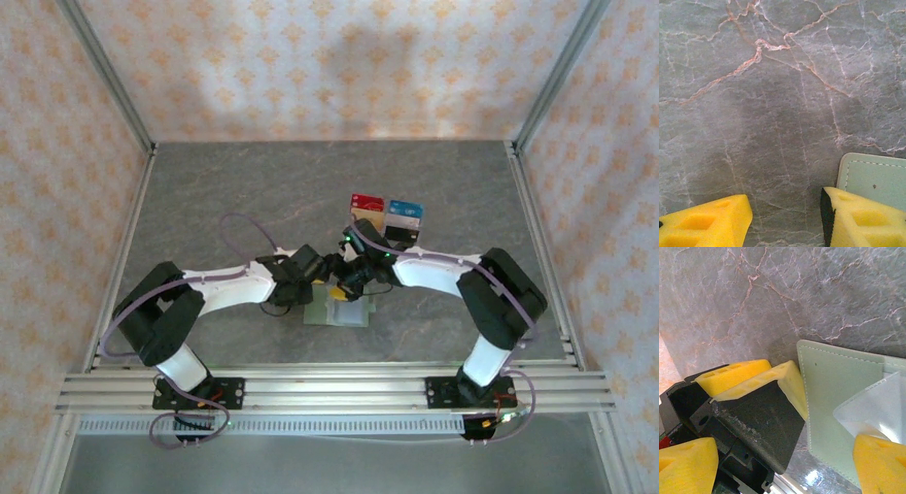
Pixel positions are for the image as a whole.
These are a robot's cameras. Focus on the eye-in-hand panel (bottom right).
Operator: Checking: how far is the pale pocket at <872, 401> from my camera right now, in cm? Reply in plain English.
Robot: The distance from the camera to the pale pocket at <872, 401> comes out to 11 cm.
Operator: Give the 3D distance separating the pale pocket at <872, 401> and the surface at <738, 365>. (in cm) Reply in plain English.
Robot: The Euclidean distance from the pale pocket at <872, 401> to the surface at <738, 365> measures 11 cm.
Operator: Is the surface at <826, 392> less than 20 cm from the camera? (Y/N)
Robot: Y.
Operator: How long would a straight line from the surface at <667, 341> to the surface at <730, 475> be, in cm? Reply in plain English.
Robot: In the real scene, the surface at <667, 341> and the surface at <730, 475> are separated by 46 cm, point to point.
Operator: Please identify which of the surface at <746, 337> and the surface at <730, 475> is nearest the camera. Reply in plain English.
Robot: Of the two, the surface at <746, 337> and the surface at <730, 475>, the one nearest the camera is the surface at <730, 475>.
